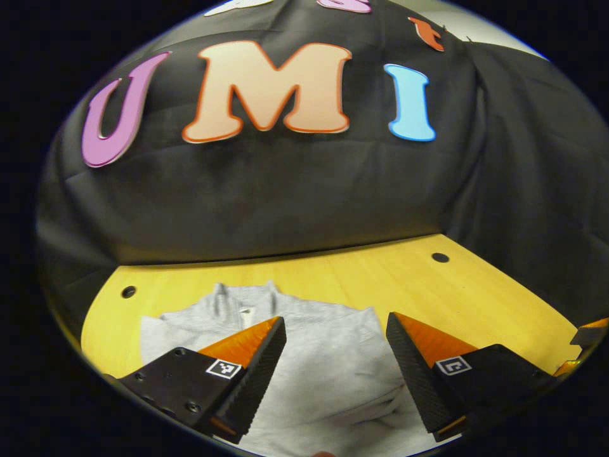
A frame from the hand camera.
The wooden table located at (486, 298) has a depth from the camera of 10.4 inches.
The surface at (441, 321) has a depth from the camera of 9.9 inches.
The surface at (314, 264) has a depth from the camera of 17.5 inches.
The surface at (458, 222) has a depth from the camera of 20.4 inches.
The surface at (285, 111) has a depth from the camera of 13.3 inches.
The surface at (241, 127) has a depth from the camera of 13.2 inches.
